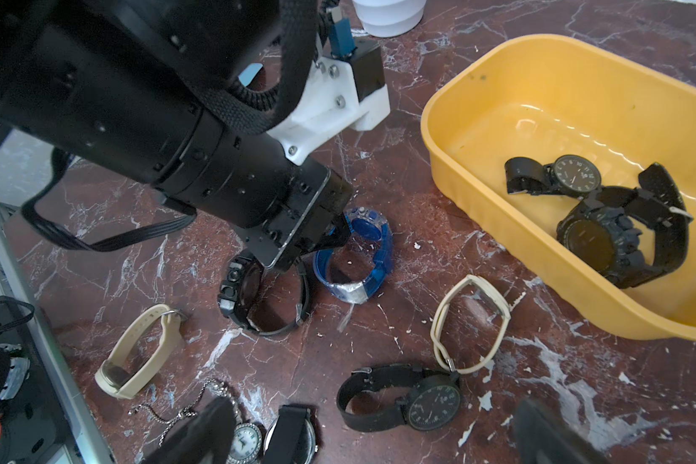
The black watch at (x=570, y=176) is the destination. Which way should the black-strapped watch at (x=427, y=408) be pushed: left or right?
right
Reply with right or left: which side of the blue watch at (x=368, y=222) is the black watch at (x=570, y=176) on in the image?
right
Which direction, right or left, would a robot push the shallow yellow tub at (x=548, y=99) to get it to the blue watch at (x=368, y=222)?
left
